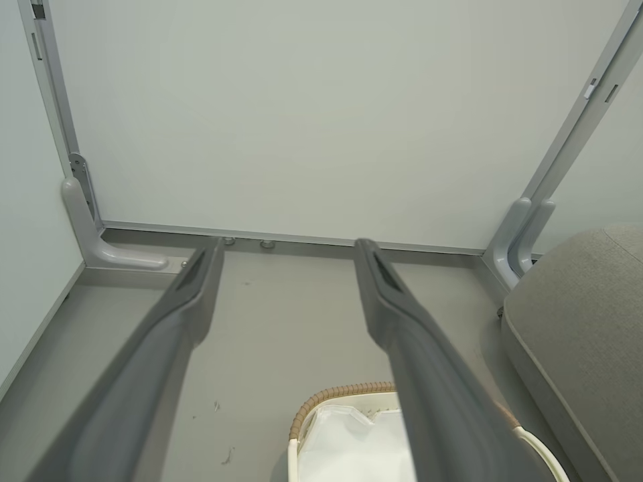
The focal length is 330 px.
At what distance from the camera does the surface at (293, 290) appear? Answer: The depth is 30.8in.
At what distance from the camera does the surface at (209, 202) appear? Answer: The depth is 28.4in.
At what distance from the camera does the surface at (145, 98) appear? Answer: The depth is 22.7in.
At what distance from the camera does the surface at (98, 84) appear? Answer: The depth is 21.6in.
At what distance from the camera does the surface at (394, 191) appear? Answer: The depth is 30.1in.
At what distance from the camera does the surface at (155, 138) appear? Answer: The depth is 24.5in.
